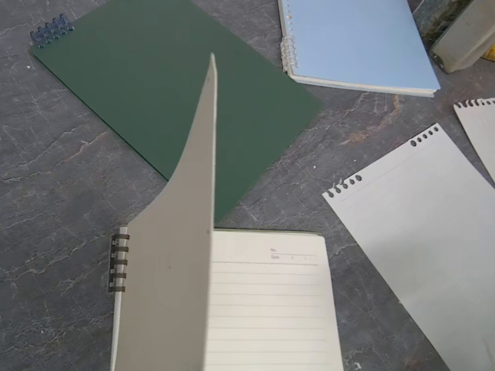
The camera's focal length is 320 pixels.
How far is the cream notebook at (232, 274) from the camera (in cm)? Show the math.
Actual size ≈ 18.8 cm
Edges: (111, 274), (329, 274)
Size in the image = 329 - 111 = 218 px
Distance from the camera = focal length * actual size / size in the image = 320 * 18.8 / 218 = 27.6 cm
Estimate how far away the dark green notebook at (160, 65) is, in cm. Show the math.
Actual size ≈ 26.3 cm
Edges: (96, 8), (270, 164)
Size in the image = sqrt((270 - 96)^2 + (164 - 8)^2) = 234 px
Distance from the camera = focal length * actual size / size in the image = 320 * 26.3 / 234 = 36.0 cm
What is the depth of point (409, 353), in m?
0.27
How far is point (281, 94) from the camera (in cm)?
35.7
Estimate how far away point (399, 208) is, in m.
0.32
